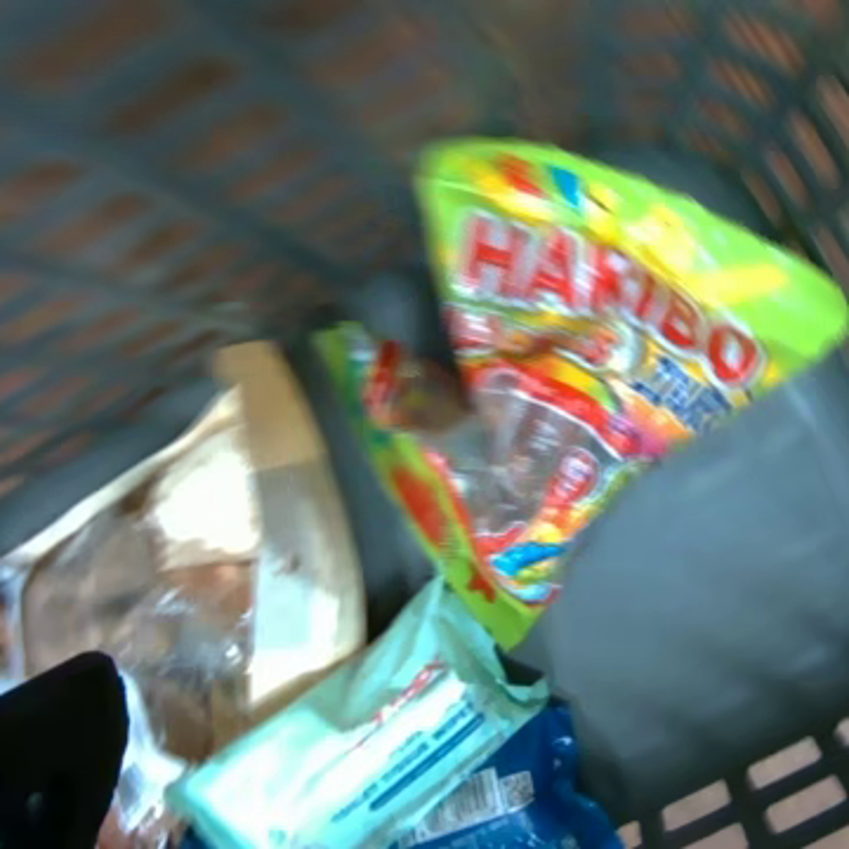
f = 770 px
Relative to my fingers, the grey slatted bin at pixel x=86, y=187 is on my left.
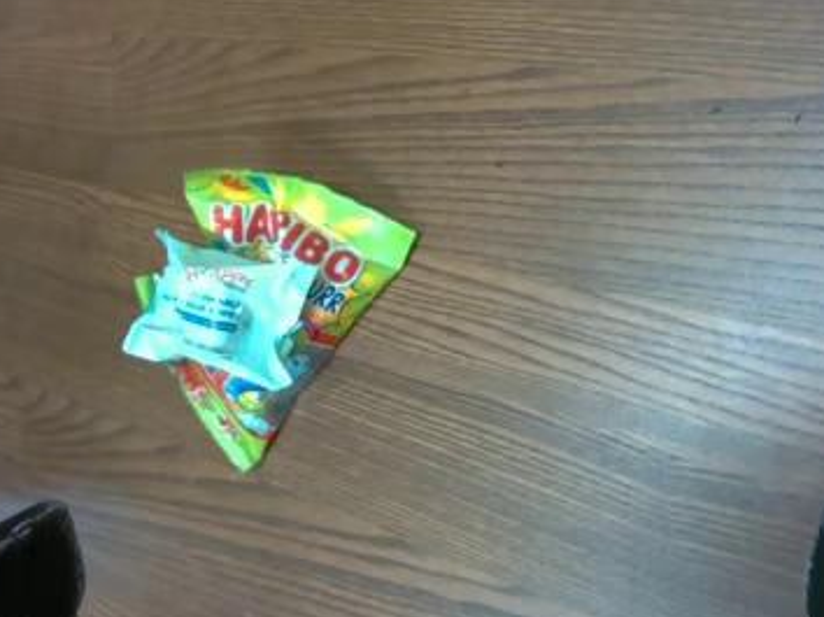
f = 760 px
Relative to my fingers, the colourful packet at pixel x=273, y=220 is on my left.
